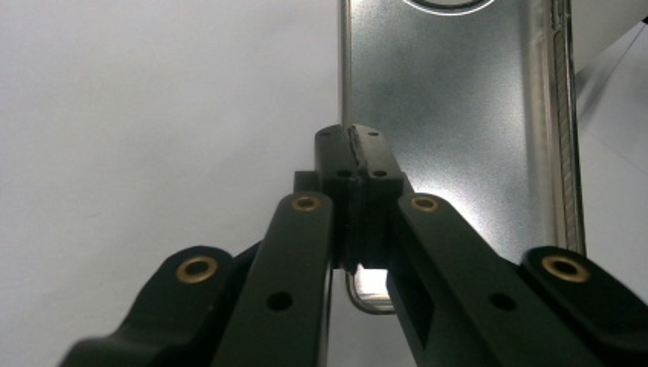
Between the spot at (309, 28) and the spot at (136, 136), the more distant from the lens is the spot at (309, 28).
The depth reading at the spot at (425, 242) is 6.6 centimetres.
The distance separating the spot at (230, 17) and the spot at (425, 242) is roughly 25.8 centimetres.
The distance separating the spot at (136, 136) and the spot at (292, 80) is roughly 11.0 centimetres.
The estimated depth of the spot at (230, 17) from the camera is 26.0 centimetres.
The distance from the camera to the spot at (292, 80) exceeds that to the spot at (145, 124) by 4.2 centimetres.
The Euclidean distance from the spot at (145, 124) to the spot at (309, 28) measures 15.2 centimetres.
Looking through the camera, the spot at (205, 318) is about 5.2 centimetres away.
